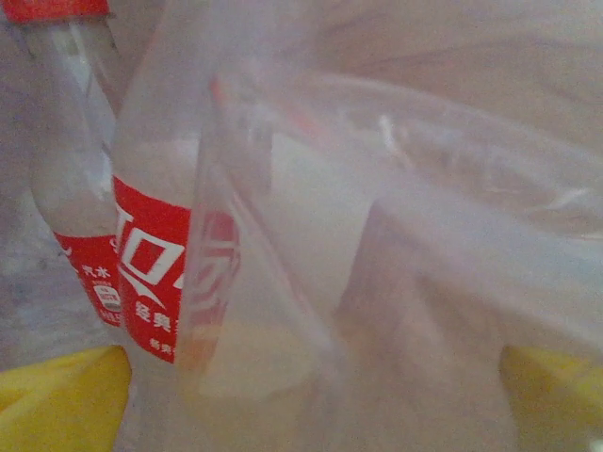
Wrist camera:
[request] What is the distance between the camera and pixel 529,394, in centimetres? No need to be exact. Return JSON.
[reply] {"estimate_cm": 8}
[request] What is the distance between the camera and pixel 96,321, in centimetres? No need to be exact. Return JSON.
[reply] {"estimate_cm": 24}
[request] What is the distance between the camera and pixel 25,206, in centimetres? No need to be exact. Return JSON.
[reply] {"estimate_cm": 24}
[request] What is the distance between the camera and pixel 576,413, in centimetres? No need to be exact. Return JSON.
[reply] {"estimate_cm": 7}
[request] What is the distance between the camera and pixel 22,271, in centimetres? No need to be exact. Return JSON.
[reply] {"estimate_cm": 23}
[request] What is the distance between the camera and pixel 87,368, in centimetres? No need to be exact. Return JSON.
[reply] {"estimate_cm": 8}
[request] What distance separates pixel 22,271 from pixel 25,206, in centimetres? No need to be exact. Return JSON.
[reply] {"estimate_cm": 4}
